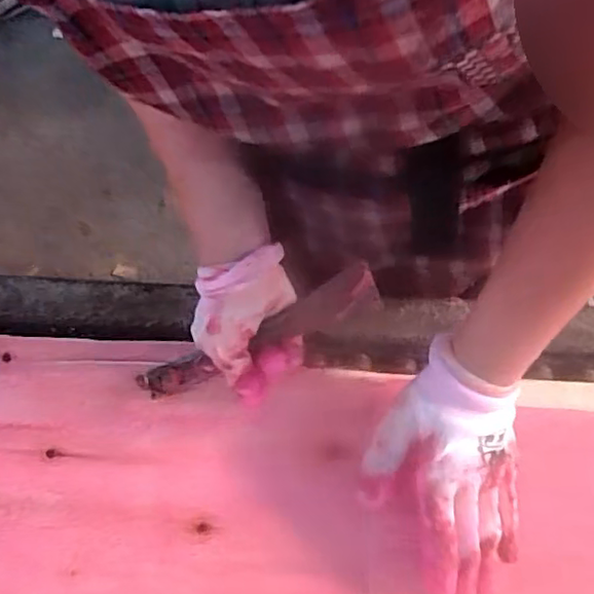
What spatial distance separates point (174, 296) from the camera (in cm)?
59.6

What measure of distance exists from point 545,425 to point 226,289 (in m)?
0.281

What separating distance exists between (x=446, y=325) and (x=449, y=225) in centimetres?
15.2

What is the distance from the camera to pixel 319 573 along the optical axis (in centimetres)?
46.8

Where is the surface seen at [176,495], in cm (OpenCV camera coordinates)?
(-9.4, 15.5, 49.2)

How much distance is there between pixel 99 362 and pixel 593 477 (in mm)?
408

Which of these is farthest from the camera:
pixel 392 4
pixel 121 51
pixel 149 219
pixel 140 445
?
pixel 149 219

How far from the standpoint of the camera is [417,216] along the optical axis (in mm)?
465

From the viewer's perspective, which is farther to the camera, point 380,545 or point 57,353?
point 57,353

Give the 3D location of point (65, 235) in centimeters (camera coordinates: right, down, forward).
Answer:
(-53.7, -14.1, 148.0)

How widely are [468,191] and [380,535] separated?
10.18 inches

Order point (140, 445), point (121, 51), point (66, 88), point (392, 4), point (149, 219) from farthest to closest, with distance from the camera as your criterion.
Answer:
point (66, 88)
point (149, 219)
point (140, 445)
point (121, 51)
point (392, 4)

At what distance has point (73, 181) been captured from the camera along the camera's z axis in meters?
1.566

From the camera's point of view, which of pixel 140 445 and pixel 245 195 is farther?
pixel 140 445

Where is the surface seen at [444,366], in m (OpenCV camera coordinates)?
(0.100, 0.048, 0.444)

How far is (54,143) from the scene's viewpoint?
5.243 ft

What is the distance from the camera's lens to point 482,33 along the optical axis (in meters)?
0.226

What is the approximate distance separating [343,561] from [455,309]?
0.826 feet

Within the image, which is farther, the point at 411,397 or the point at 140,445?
the point at 140,445

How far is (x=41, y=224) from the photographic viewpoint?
1498 millimetres

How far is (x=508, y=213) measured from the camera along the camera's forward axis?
500 millimetres

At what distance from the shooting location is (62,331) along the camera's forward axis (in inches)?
23.22

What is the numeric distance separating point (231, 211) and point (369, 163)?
0.100m
